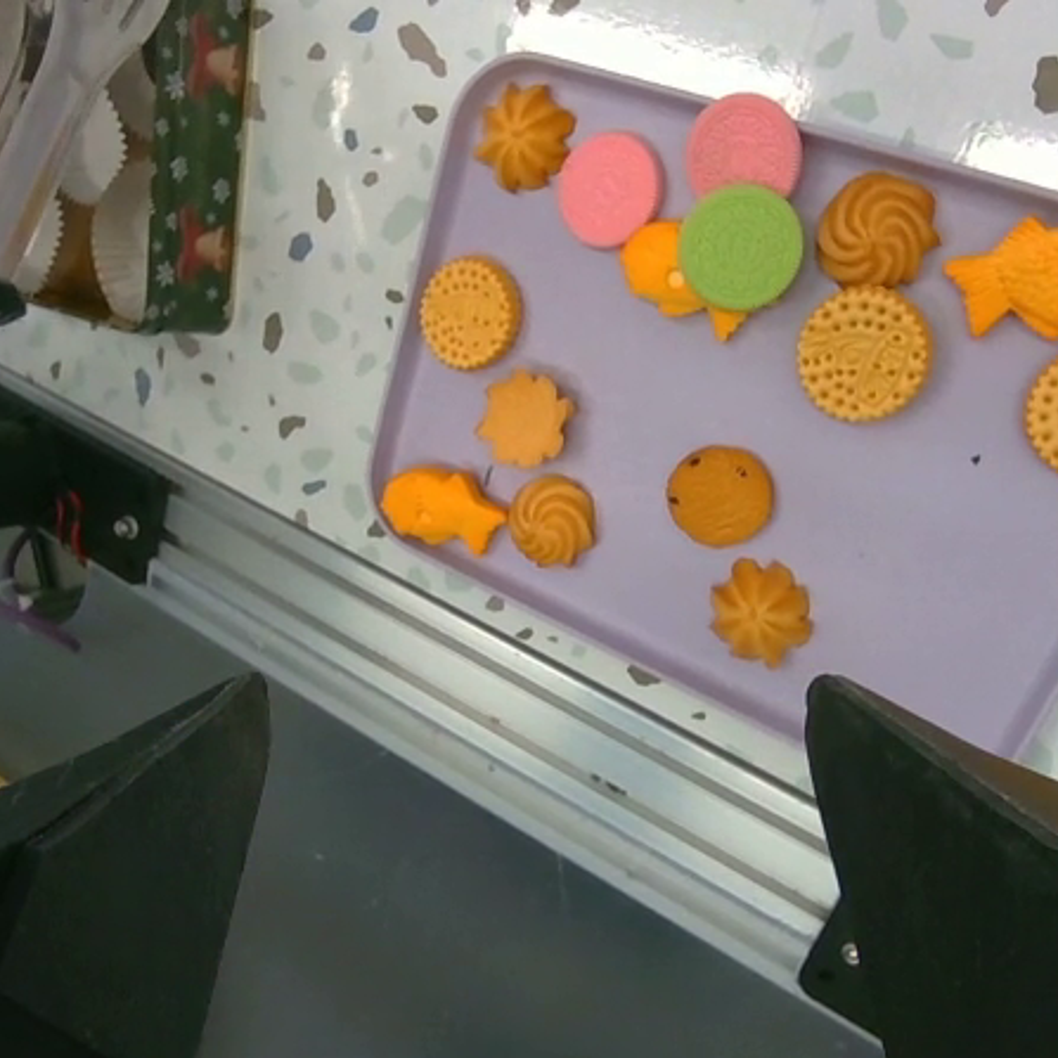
Query: Looking at the green round @ (744, 235), how wide is it?
1. 0.022 m
2. 0.044 m
3. 0.011 m
Result: 2
Query: Estimate the distance that separates the lilac tray @ (959, 566) and the green round @ (744, 235).
1. 0.246 m
2. 0.146 m
Result: 2
Query: Estimate the camera's range to the lilac tray.
1. 1.549 m
2. 0.346 m
3. 0.164 m
4. 0.732 m
Result: 2
